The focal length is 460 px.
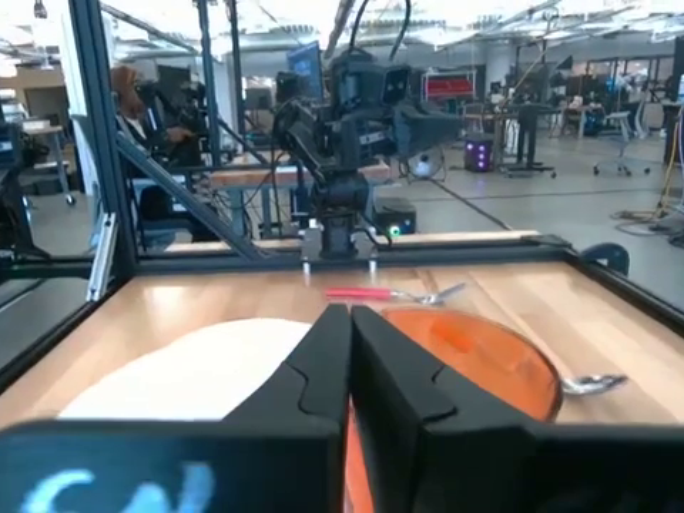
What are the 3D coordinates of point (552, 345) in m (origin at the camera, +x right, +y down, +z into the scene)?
(0.228, 0.097, 0.521)

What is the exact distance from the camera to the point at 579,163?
16.036ft

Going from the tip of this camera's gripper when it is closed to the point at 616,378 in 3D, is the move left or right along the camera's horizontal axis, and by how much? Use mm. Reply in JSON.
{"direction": "right", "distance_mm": 251}

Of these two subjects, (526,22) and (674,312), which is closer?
(674,312)

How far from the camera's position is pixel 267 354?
1.641 feet

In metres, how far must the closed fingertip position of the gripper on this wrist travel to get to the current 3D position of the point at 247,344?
0.42

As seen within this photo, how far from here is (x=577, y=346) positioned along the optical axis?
1.693 feet

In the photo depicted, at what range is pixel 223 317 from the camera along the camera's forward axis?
2.093 ft

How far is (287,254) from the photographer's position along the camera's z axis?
2.701 feet

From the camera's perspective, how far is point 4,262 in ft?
2.70

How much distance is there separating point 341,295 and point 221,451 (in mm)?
659

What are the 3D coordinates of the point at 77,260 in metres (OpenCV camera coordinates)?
(-0.513, 0.007, 0.853)

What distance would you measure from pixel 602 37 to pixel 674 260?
267.2 cm

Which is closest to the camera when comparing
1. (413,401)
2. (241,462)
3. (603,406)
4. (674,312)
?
(241,462)

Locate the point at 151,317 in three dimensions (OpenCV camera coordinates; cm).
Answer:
(-27.5, 8.7, 64.6)

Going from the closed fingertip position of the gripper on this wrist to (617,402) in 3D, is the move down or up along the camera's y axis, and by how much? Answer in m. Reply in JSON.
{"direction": "down", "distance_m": 0.109}

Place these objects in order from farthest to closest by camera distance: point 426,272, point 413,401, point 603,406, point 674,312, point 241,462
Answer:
point 426,272
point 674,312
point 603,406
point 413,401
point 241,462

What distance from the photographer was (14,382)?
1.585ft

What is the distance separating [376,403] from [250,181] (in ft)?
7.49

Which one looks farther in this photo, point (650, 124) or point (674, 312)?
point (650, 124)

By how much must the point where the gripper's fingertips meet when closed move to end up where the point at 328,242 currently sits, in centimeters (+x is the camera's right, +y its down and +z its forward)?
(-2.7, -4.1, 68.2)

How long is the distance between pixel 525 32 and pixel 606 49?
2.657 feet

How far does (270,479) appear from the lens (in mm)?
35

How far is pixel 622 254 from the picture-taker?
0.74 m

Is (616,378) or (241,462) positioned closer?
(241,462)

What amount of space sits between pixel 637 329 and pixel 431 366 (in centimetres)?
58.1

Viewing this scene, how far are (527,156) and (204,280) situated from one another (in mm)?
4714
